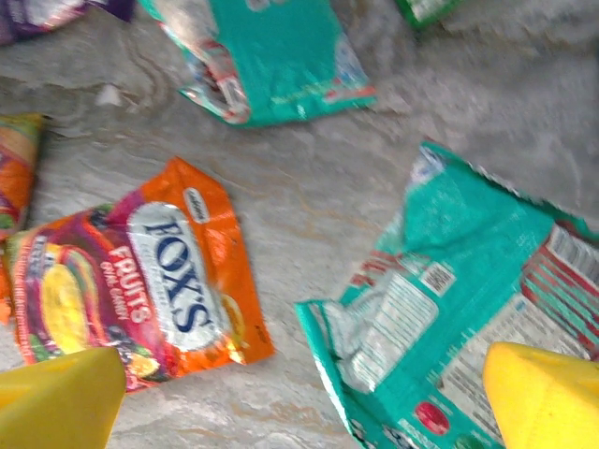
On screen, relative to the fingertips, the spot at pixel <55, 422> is lower.
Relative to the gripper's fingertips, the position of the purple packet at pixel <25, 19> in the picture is higher.
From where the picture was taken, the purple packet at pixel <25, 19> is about 290 mm away.
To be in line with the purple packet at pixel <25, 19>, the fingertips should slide 220 mm to the left.
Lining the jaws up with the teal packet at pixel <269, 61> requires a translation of 19 mm to the left and 68 mm up.
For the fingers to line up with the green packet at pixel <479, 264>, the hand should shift 83 mm to the right.
